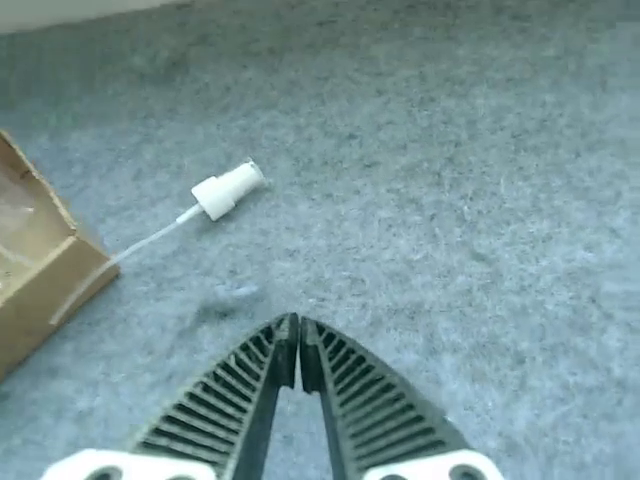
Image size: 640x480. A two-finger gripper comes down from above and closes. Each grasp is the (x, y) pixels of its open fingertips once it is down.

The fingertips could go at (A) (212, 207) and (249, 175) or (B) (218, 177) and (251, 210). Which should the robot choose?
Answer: B

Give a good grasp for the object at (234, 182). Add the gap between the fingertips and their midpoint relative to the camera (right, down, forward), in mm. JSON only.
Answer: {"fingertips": [[171, 228], [299, 162]], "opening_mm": 87, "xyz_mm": [-58, -28, 275]}

